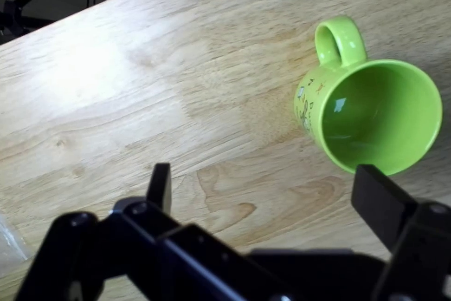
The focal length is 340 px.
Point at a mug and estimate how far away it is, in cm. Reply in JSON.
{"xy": [375, 115], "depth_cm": 32.2}
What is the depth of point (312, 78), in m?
0.295
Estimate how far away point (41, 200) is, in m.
0.384
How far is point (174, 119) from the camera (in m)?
0.350
